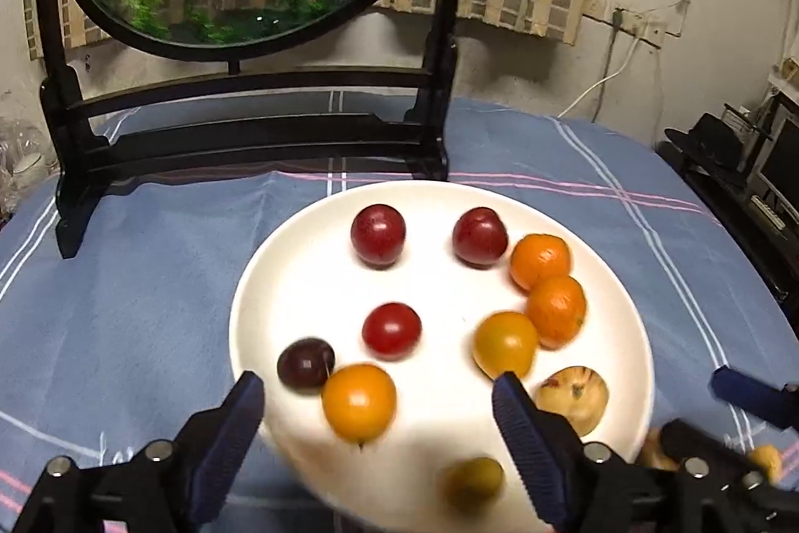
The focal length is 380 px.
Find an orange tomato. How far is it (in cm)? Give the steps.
Location: (358, 401)
Endpoints: (325, 416), (395, 390)
Size in pixels = sqrt((395 - 325)^2 + (416 - 390)^2) = 75 px
Physical size: about 3.4 cm
Depth = focal length * physical size / size in pixels = 380 * 3.4 / 75 = 17.2 cm
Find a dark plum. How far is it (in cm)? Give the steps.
Location: (306, 364)
Endpoints: (290, 389), (320, 339)
Size in pixels = sqrt((320 - 290)^2 + (389 - 339)^2) = 58 px
Physical size: about 2.9 cm
Depth = focal length * physical size / size in pixels = 380 * 2.9 / 58 = 19.0 cm
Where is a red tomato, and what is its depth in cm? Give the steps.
Location: (391, 328)
Endpoints: (367, 348), (416, 313)
Size in pixels = sqrt((416 - 367)^2 + (348 - 313)^2) = 60 px
Physical size: about 3.2 cm
Depth = focal length * physical size / size in pixels = 380 * 3.2 / 60 = 20.3 cm
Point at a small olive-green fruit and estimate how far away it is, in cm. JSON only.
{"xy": [474, 481], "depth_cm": 14.2}
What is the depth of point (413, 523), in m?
0.13
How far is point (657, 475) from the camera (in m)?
0.06
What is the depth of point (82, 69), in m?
0.71
